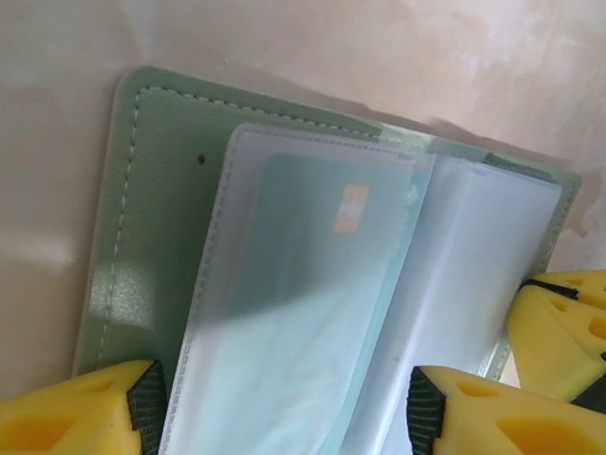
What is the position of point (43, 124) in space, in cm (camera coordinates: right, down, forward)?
(-4.0, -1.6, 7.3)

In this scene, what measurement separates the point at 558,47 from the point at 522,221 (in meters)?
0.053

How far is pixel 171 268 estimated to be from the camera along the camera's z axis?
9.3 cm

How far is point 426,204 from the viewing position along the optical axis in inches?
4.88

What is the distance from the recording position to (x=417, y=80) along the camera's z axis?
11.6 centimetres

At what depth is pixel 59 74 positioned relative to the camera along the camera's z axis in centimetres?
7.2

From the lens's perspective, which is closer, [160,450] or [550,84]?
[160,450]

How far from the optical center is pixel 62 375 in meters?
0.091

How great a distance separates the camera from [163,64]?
80 millimetres

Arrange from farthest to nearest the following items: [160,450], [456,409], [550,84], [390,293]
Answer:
[550,84] → [390,293] → [160,450] → [456,409]

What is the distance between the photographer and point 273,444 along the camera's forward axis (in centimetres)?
11.8

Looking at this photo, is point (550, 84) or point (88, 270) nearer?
point (88, 270)

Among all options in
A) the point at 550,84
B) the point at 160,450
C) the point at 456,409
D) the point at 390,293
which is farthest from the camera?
the point at 550,84

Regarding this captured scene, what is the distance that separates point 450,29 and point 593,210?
123mm

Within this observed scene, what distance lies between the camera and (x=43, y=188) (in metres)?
0.076

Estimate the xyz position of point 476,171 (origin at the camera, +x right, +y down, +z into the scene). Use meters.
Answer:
(0.043, -0.014, 0.123)

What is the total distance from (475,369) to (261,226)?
116 millimetres

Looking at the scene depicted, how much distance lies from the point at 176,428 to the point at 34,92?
0.067m

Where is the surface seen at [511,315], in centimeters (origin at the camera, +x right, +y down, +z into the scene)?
(7.2, 3.1, 17.3)

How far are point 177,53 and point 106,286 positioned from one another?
4.4 centimetres

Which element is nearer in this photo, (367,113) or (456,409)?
(456,409)

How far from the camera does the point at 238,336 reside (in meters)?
0.097
